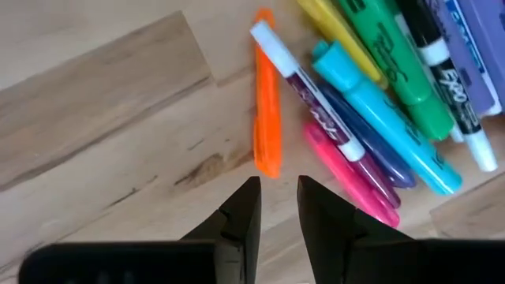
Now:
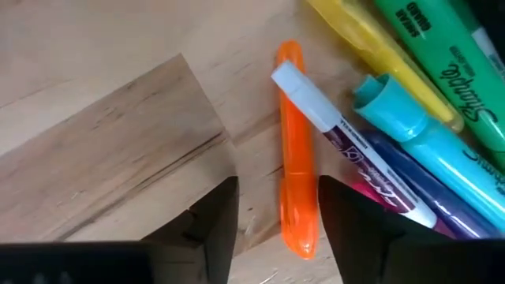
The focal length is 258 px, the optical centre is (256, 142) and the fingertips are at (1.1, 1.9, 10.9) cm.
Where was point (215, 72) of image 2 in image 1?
[207, 28]
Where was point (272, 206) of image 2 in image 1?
[246, 137]
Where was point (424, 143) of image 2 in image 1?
[358, 93]
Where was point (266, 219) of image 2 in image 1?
[240, 148]
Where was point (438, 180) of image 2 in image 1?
[366, 122]
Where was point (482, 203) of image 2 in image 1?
[395, 142]
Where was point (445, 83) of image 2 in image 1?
[375, 51]
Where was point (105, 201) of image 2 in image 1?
[110, 125]
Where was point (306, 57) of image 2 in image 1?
[278, 24]
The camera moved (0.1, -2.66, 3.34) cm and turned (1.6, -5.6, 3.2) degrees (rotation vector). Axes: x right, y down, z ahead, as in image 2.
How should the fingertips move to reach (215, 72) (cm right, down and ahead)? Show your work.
Match in image 1: (207, 28)
Lens distortion: small
Corrected for the turn = (207, 28) rotated by (-1.6, 5.6, -3.2) degrees = (227, 40)
Shift in y = 40 - 72 = -32 px
Pixels from centre = 40 - 142 = -102 px
Depth = (focal length * move down - pixels from centre * move ahead) / shift = (258 * (-2.66) - (-102) * 3.34) / (-32) = (-686.28 - (-340.68)) / (-32) = -345.6 / (-32) = 10.8 cm
Right of the camera = (x - centre x) * depth / focal length = (215 - 256) * 10.8 / 258 = -1.7 cm
Down from the camera = (y - centre y) * depth / focal length = (72 - 142) * 10.8 / 258 = -2.9 cm
From the fingertips = (right, down, depth) - fingertips = (-1.7, -2.9, 10.8) - (1.1, 1.9, 10.9) = (-2.8, -4.8, -0.1) cm
Between the fingers? no
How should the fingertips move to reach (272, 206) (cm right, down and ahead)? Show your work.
Match in image 1: (246, 137)
Lens distortion: small
Corrected for the turn = (246, 137) rotated by (-1.6, 5.6, -3.2) degrees = (271, 144)
Shift in y = 144 - 206 = -62 px
Pixels from centre = 144 - 142 = 2 px
Depth = (focal length * move down - pixels from centre * move ahead) / shift = (258 * (-2.66) - 2 * 3.34) / (-62) = (-686.28 - 6.68) / (-62) = -692.96 / (-62) = 11.2 cm
Right of the camera = (x - centre x) * depth / focal length = (272 - 256) * 11.2 / 258 = 0.7 cm
Down from the camera = (y - centre y) * depth / focal length = (206 - 142) * 11.2 / 258 = 2.8 cm
From the fingertips = (right, down, depth) - fingertips = (0.7, 2.8, 11.2) - (1.1, 1.9, 10.9) = (-0.4, 0.9, 0.3) cm
Between the fingers? yes
